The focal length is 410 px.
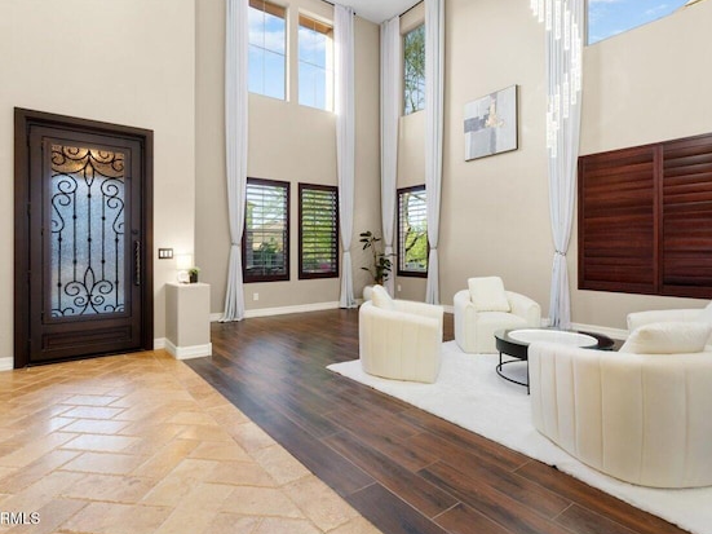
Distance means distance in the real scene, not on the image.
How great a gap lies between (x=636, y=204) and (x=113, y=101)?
645cm

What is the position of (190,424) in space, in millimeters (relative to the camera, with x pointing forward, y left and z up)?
(2878, 1152, -1100)

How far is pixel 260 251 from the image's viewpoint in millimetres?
7464

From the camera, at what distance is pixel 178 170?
5131mm

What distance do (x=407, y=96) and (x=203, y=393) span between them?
24.1 ft

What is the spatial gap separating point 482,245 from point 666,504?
5469 millimetres

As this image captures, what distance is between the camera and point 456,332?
4.94 metres

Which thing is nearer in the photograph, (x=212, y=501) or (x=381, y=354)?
(x=212, y=501)

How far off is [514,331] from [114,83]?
5.09 metres

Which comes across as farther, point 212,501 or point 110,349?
point 110,349

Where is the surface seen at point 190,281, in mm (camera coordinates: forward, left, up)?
(4991, 1997, -173)

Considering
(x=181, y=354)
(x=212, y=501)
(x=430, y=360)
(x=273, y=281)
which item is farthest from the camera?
(x=273, y=281)

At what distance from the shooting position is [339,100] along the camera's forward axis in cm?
822

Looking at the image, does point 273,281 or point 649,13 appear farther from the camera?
point 273,281

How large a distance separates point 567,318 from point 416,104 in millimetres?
5177

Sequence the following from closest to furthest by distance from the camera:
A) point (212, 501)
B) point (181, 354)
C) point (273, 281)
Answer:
point (212, 501)
point (181, 354)
point (273, 281)

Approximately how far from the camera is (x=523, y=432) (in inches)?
102

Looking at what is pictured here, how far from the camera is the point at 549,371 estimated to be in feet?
7.69

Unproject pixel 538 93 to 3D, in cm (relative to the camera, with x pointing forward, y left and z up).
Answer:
(616, -276, 262)

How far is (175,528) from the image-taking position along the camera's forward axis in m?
1.78

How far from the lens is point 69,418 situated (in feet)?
9.75

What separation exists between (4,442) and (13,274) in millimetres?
2207

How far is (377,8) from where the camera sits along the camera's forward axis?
8.29 m
